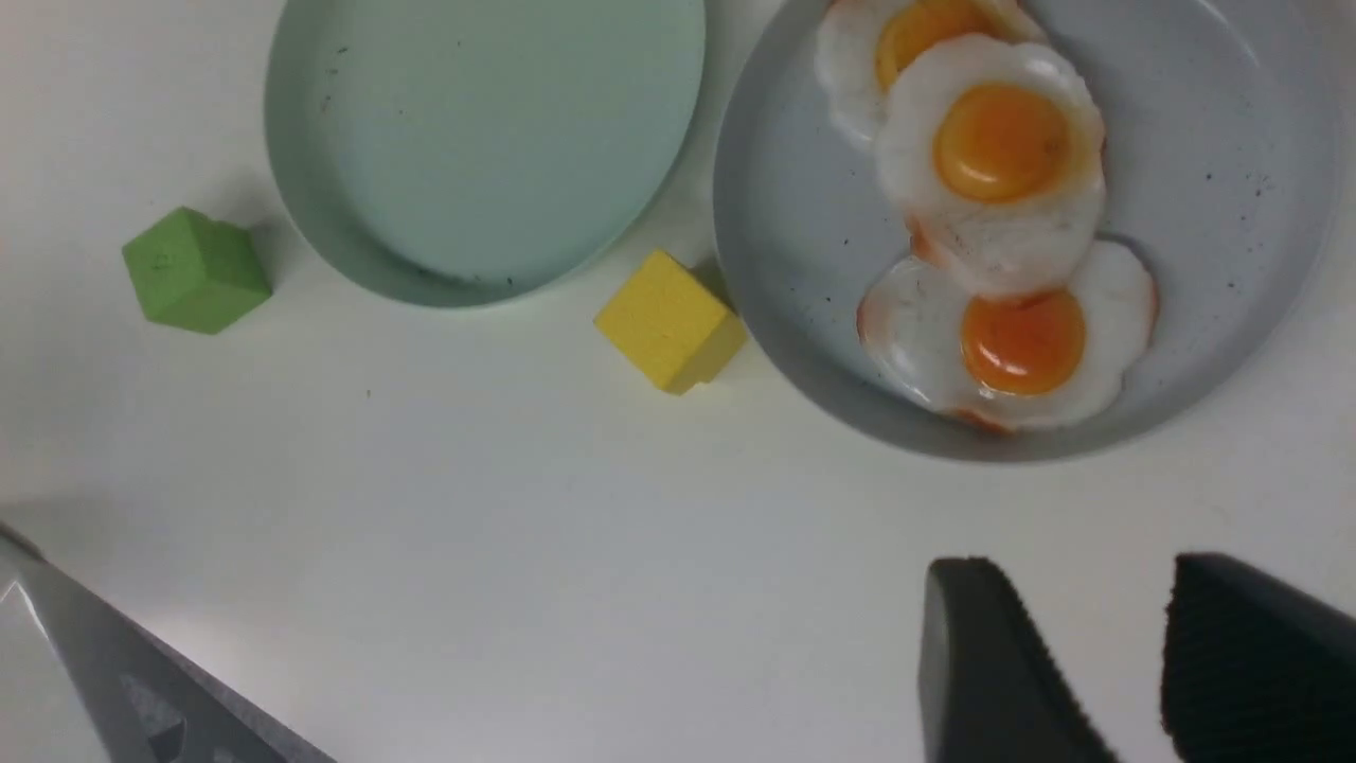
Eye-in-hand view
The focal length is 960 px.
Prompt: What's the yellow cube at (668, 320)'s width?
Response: 4.6 cm

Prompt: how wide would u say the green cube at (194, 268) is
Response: 5.0 cm

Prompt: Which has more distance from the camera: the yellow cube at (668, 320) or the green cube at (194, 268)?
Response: the green cube

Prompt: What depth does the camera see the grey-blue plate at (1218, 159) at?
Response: 30.1 cm

